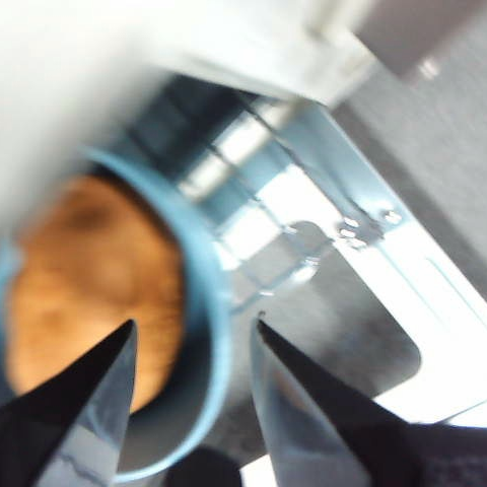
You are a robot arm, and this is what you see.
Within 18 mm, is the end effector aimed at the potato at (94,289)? No.
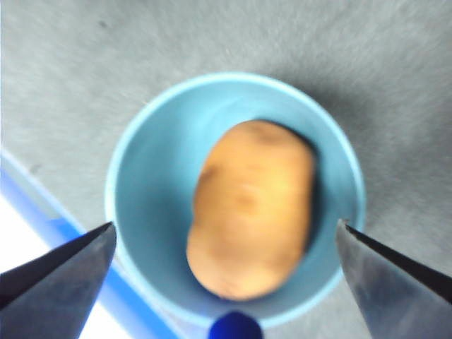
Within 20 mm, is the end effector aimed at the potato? Yes.
